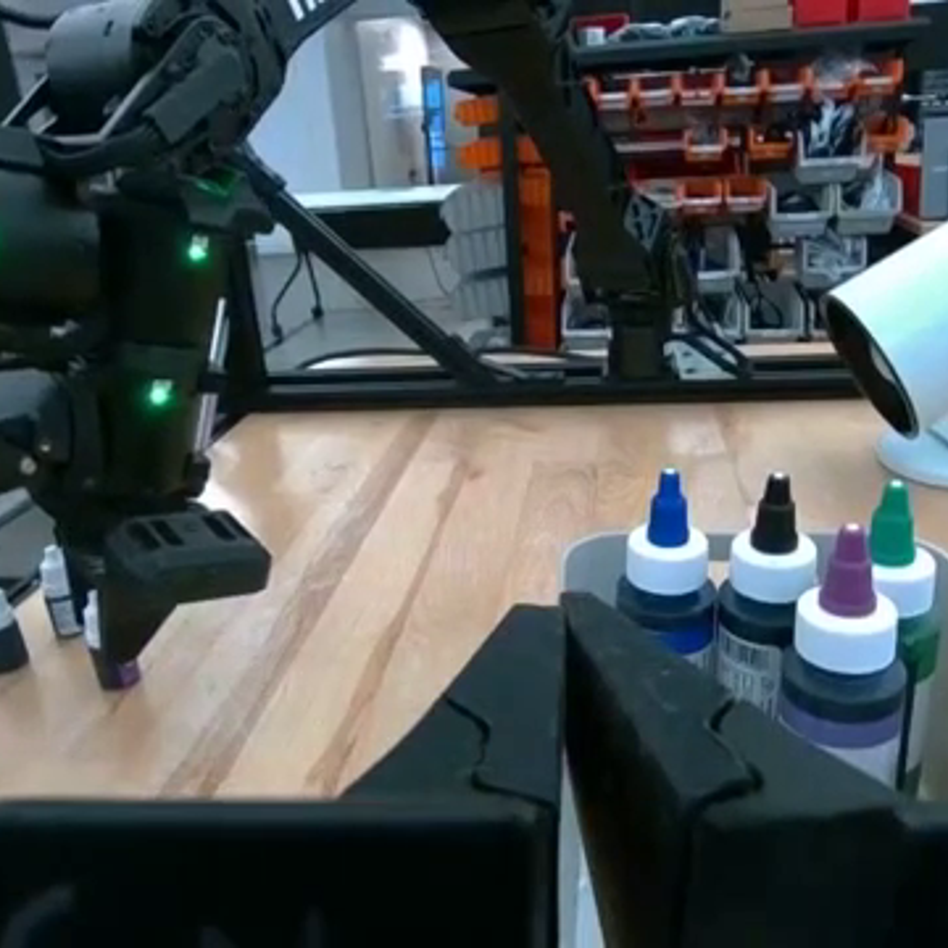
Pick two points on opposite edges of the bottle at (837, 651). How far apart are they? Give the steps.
Physical size ~ 2.7 cm
Edges: (795, 647), (897, 658)
Size in the image = sqrt((897 - 795)**2 + (658 - 647)**2) = 103 px
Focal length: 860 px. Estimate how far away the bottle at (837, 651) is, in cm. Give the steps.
Depth = focal length * physical size / size in the image = 860 * 2.7 / 103 = 22.5 cm
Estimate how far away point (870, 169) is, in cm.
203.8
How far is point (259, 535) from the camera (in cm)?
55.5
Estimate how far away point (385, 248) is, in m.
3.62
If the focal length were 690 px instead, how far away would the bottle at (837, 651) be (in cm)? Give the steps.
Depth = focal length * physical size / size in the image = 690 * 2.7 / 103 = 18.1 cm
